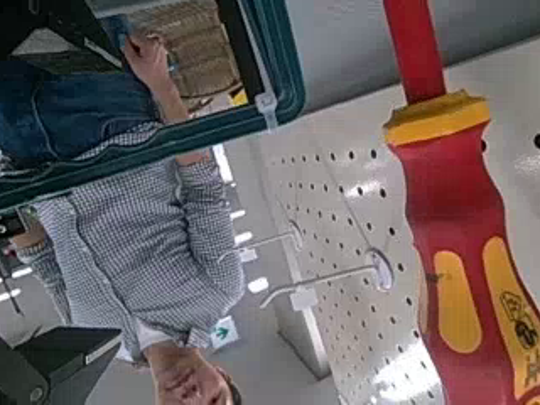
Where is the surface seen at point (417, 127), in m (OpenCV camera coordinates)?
(0.033, -0.017, 0.080)

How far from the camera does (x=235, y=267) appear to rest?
91.5 centimetres

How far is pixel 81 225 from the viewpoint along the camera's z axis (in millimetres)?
781

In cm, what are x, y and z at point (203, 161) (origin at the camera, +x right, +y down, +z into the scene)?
(-16.2, -10.2, 91.6)

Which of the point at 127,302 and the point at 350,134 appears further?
the point at 127,302

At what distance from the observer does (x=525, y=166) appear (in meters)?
0.149

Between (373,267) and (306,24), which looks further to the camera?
(306,24)

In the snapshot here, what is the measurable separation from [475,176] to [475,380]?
0.168 feet

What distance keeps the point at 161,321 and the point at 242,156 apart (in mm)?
1963

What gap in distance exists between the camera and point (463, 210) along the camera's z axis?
0.268 feet

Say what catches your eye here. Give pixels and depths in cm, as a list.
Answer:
- person (130,237): 81.7 cm
- crate (139,144): 14.8 cm

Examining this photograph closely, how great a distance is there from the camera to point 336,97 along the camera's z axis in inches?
12.59

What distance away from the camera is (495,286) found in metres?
0.084

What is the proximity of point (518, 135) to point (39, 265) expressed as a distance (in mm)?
1001

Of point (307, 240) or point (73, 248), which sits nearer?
point (307, 240)

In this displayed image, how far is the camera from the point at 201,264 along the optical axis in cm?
88.9

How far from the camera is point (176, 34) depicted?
1848mm

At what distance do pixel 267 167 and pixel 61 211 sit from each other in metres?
0.525
